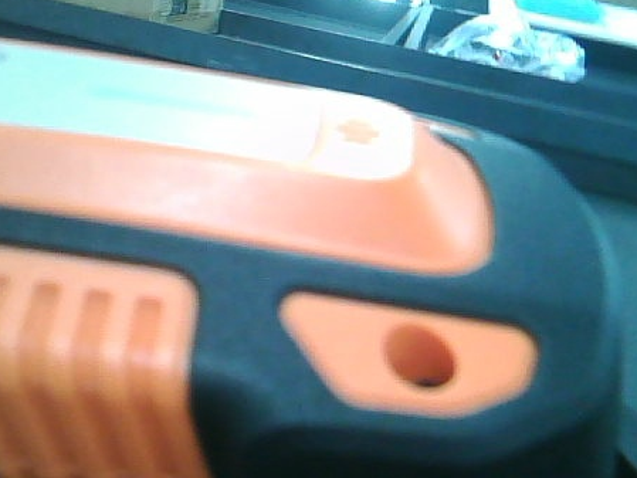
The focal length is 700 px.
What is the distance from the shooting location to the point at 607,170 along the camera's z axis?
2.436ft

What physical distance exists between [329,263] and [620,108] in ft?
3.33

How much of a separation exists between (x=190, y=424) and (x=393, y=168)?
0.03m

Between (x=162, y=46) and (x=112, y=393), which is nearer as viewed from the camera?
(x=112, y=393)

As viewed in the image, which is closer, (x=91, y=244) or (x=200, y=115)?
(x=91, y=244)

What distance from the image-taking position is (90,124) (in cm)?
7.3

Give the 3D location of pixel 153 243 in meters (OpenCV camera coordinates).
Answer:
(-0.014, 0.000, 0.060)

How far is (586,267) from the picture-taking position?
2.52 inches

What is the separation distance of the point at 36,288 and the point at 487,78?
0.99 m

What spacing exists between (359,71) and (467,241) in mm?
702

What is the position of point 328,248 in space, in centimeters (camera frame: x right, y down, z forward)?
(0.1, 0.1, 6.3)

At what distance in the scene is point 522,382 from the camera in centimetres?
5.6

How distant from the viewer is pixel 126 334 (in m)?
0.06

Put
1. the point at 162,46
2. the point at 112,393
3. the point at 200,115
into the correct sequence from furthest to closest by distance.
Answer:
the point at 162,46, the point at 200,115, the point at 112,393

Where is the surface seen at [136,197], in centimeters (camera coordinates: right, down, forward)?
(-1.7, -0.4, 6.4)

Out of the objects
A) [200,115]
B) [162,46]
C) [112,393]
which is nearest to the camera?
[112,393]

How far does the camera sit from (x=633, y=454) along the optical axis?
8.2 cm

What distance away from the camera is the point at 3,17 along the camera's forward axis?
79.5cm

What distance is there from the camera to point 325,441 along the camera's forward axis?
2.10 inches

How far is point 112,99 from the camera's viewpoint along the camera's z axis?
0.08 metres
